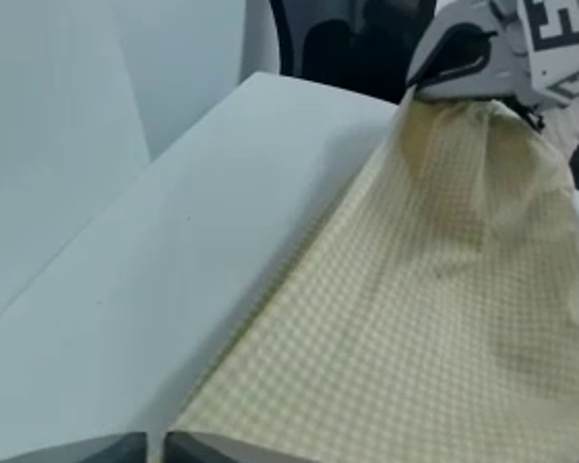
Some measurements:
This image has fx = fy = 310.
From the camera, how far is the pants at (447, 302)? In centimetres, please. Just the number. 20.8
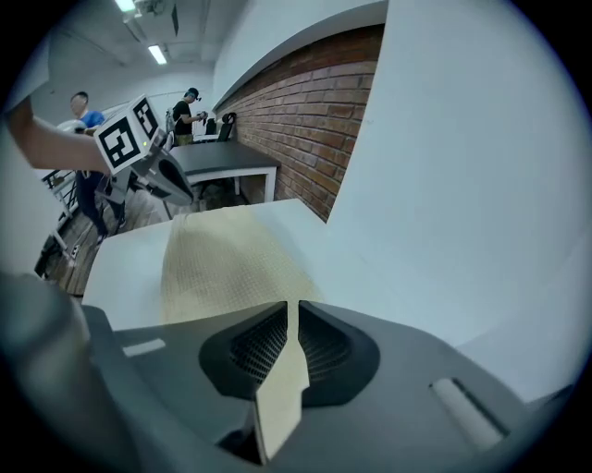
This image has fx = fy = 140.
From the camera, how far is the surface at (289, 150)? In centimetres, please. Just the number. 75.0
